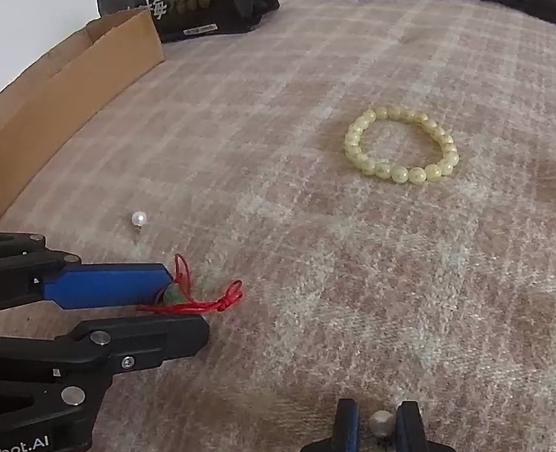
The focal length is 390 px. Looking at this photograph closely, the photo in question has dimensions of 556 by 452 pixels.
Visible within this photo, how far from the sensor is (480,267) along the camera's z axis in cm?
13.6

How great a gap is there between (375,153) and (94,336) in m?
0.15

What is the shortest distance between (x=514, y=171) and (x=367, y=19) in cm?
24.0

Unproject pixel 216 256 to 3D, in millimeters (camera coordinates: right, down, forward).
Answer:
(-28, 13, 175)

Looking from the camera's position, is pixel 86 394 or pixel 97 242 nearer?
pixel 86 394

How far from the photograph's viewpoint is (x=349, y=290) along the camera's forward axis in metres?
0.14

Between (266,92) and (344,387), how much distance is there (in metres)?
0.21

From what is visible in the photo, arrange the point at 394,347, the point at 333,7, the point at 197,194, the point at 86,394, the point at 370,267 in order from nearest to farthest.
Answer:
1. the point at 86,394
2. the point at 394,347
3. the point at 370,267
4. the point at 197,194
5. the point at 333,7

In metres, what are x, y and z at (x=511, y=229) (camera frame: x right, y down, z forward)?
(0.096, -0.002, 0.142)

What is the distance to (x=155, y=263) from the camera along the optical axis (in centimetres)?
17.2

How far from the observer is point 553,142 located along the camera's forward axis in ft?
0.56

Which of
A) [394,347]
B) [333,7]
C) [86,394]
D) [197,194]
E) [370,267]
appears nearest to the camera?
[86,394]

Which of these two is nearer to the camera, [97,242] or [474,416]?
[474,416]

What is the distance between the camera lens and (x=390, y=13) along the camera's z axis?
335 millimetres

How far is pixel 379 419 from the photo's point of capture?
108mm

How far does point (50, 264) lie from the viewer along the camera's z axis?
143 mm

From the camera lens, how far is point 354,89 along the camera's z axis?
0.791 ft

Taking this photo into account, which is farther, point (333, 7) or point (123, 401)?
point (333, 7)

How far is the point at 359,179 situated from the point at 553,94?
155 millimetres

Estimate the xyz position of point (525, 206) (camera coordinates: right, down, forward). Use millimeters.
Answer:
(107, -13, 149)

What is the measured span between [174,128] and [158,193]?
68 millimetres

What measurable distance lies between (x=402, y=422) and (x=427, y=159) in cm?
13.0

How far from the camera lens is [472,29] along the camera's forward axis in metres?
0.29
